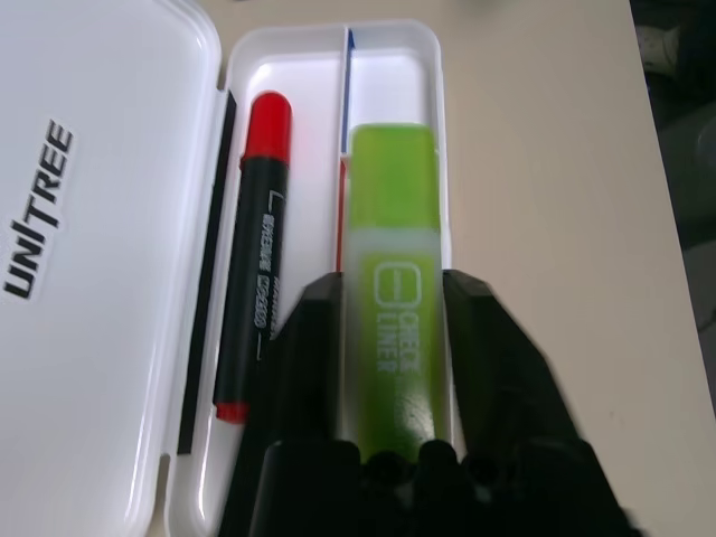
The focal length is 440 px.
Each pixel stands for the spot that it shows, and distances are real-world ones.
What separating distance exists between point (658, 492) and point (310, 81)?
0.197 m

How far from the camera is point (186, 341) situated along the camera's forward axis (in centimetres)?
15.2

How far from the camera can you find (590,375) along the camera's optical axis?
14.7 centimetres

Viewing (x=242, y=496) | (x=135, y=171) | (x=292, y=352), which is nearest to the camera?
(x=242, y=496)

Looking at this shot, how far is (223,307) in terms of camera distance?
15.8 centimetres

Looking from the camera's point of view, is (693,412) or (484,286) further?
(693,412)

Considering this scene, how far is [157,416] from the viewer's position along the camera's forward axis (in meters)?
0.143

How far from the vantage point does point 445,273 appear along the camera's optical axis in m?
0.119

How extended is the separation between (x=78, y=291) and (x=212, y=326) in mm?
43

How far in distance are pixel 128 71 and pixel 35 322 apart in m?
0.093

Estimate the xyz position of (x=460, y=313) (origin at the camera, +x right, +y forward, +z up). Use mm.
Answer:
(23, 102, -10)

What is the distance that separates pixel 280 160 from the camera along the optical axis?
0.555 feet

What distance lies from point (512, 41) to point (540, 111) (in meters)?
0.038

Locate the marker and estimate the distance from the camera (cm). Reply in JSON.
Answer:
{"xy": [254, 279], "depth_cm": 15.2}

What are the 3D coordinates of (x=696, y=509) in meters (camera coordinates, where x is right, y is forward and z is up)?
(0.102, 0.133, -0.073)

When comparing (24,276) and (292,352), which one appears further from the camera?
(24,276)

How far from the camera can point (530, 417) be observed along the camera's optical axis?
74mm

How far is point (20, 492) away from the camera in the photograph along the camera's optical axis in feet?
0.373
